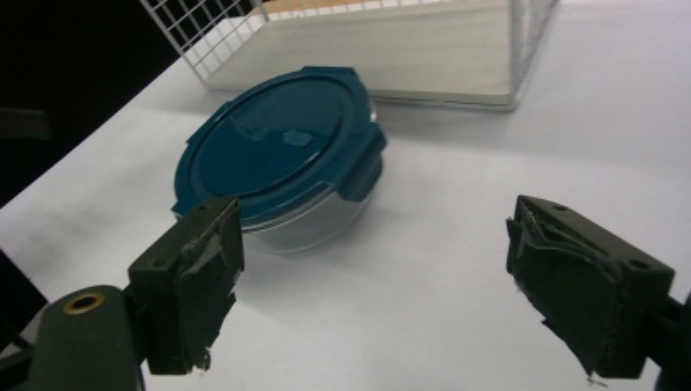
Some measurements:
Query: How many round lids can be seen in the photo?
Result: There is one round lid.
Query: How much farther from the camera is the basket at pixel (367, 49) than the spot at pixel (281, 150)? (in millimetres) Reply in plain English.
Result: That's about 155 millimetres.
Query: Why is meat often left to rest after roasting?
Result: So it keeps its juices when cut.
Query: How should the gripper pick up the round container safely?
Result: Grip its sides firmly and keep it level.
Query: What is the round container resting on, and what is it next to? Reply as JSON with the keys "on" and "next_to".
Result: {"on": "white table", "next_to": "white wire basket"}
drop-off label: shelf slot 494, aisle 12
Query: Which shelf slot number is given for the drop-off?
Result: The drop-off is shelf slot 494.
